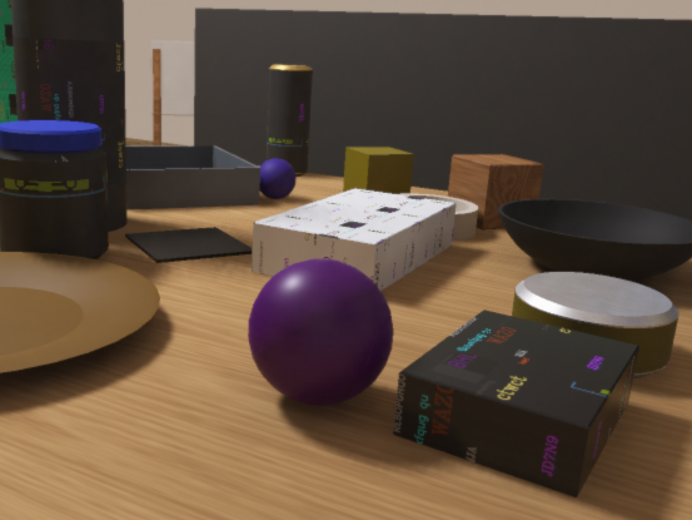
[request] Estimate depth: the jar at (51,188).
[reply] 497 mm.
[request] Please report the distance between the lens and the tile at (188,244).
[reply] 590 mm.
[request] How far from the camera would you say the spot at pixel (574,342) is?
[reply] 364 mm.
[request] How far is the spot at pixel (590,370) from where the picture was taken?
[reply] 333 mm.
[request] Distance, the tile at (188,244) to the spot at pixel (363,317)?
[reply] 303 mm.
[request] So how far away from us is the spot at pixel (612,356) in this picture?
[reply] 351 mm.
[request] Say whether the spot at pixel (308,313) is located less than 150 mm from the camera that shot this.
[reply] No.
